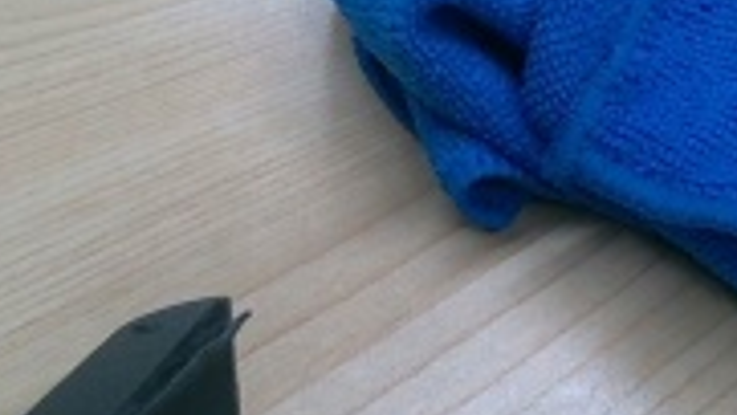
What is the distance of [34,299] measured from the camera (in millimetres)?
159

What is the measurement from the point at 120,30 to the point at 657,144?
0.121 meters

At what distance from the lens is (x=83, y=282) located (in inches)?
6.35

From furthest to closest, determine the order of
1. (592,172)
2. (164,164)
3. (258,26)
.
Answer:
(258,26) > (164,164) > (592,172)

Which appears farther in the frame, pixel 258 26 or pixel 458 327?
pixel 258 26

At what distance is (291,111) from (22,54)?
59 mm

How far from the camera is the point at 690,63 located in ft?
0.486

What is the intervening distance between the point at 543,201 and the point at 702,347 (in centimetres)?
4.1

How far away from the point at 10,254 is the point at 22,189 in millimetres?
15

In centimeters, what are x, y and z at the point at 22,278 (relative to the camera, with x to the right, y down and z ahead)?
(-6.0, 1.3, 16.2)

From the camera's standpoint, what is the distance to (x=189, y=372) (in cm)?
8.3

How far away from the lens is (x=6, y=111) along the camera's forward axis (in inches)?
7.43

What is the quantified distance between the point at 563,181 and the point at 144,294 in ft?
0.251

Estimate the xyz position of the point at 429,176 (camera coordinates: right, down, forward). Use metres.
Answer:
(0.013, -0.006, 0.176)

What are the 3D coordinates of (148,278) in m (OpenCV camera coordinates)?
(-0.039, 0.013, 0.162)

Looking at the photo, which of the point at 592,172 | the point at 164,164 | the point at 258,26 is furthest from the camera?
the point at 258,26

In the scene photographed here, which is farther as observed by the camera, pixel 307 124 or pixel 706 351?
pixel 307 124

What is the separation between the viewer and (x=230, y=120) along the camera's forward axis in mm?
186

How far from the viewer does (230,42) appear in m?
0.201

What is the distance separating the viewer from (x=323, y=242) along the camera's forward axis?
166 millimetres

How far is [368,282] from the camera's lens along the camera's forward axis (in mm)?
160

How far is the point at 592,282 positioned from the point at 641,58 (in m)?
0.041

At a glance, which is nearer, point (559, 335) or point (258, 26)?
point (559, 335)
